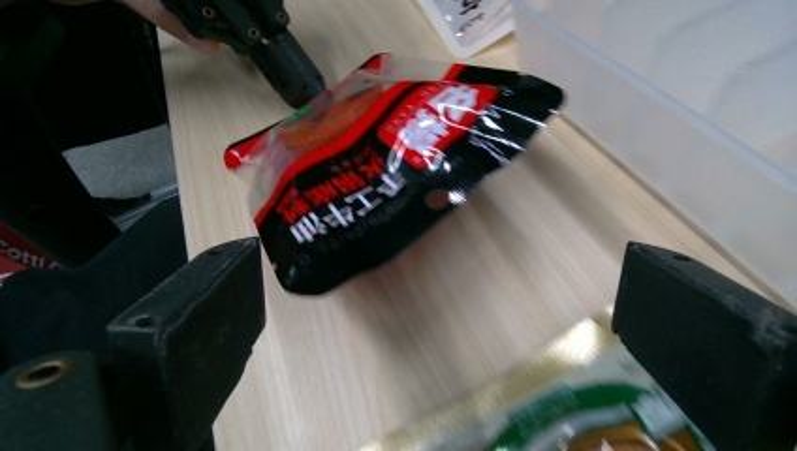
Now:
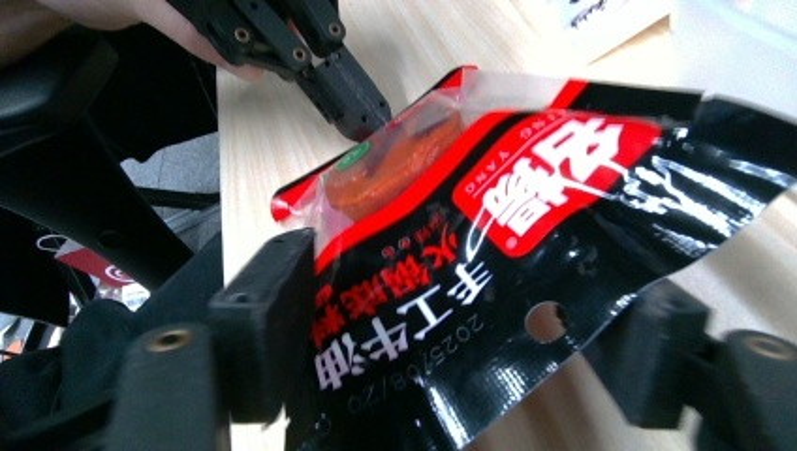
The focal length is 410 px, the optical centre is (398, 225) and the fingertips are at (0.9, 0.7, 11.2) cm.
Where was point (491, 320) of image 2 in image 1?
[405, 202]
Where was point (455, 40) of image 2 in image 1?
[376, 37]
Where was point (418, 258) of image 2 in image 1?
[356, 171]
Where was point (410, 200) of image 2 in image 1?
[348, 138]
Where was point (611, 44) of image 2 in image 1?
[485, 44]
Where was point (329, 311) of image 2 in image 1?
[297, 202]
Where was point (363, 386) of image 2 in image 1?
[328, 239]
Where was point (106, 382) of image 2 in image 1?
[46, 336]
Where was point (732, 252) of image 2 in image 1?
[547, 166]
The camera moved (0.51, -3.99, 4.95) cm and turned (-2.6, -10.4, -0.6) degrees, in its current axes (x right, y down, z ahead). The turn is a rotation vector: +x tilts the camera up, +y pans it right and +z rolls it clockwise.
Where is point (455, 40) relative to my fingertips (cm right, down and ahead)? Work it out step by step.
In image 1: (376, 37)
Lens distortion: small
Without the rotation = (376, 37) rotated by (2.6, 10.4, 0.6) degrees = (453, 13)
Parallax in y = 13 - 40 = -27 px
Pixels from centre = 13 - 225 = -212 px
Depth = (focal length * move down - pixels from centre * move ahead) / parallax = (410 * (-3.99) - (-212) * 4.95) / (-27) = (-1635.9 - (-1049.4)) / (-27) = -586.5 / (-27) = 21.7 cm
Right of the camera = (x - centre x) * depth / focal length = (455 - 398) * 21.7 / 410 = 3.0 cm
Down from the camera = (y - centre y) * depth / focal length = (40 - 225) * 21.7 / 410 = -9.8 cm
Offset = (right, down, depth) - fingertips = (3.0, -9.8, 21.7) - (0.9, 0.7, 11.2) = (2.1, -10.5, 10.5) cm
Between the fingers? no
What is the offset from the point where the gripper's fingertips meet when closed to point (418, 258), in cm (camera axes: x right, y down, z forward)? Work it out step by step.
In image 1: (356, 171)
Lens distortion: small
Without the rotation = (356, 171) rotated by (2.6, 10.4, 0.6) degrees = (431, 152)
Parallax in y = 152 - 258 = -106 px
Pixels from centre = 152 - 225 = -73 px
Depth = (focal length * move down - pixels from centre * move ahead) / parallax = (410 * (-3.99) - (-73) * 4.95) / (-106) = (-1635.9 - (-361.35)) / (-106) = -1274.55 / (-106) = 12.0 cm
Right of the camera = (x - centre x) * depth / focal length = (418 - 398) * 12.0 / 410 = 0.6 cm
Down from the camera = (y - centre y) * depth / focal length = (258 - 225) * 12.0 / 410 = 1.0 cm
Offset = (right, down, depth) - fingertips = (0.6, 1.0, 12.0) - (0.9, 0.7, 11.2) = (-0.3, 0.3, 0.8) cm
Between the fingers? maybe
